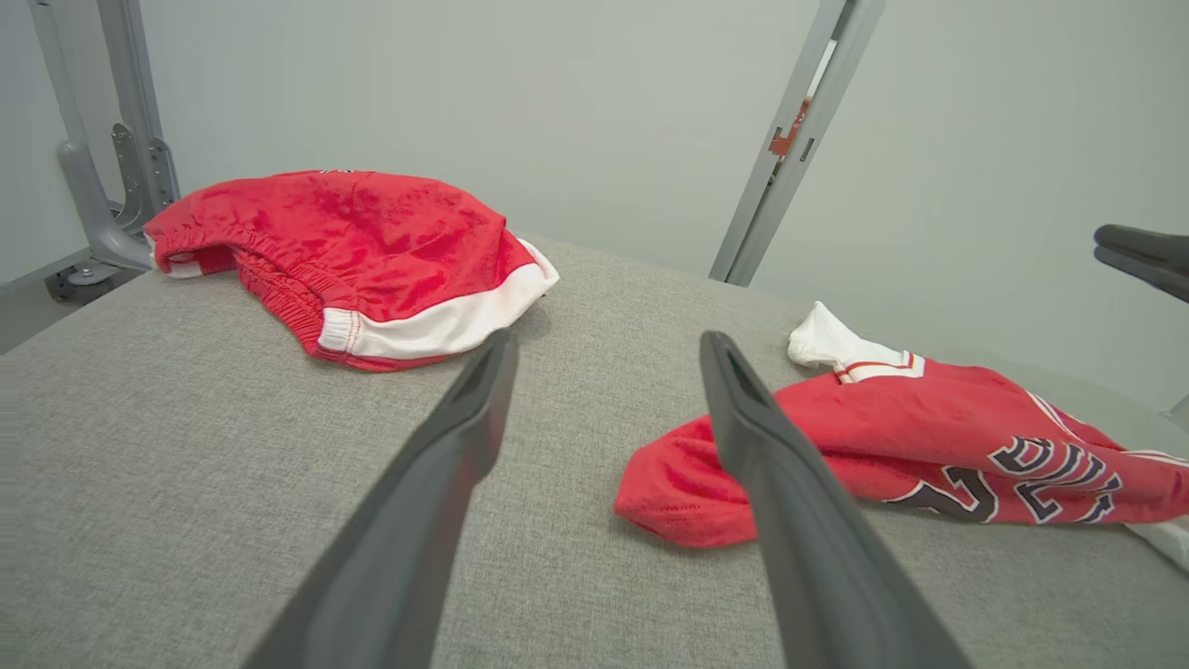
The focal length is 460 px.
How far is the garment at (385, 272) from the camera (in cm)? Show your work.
Actual span ≈ 25.6 cm
Edge pixels: (149, 242), (543, 293)
Span in the image = √((543 − 149)² + (293 − 242)²) = 397 px
Depth = focal length × actual span ÷ span in the image = 460 × 25.6 ÷ 397 = 29.7 cm
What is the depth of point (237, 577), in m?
0.162
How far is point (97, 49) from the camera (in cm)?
62.8
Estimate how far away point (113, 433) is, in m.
0.192
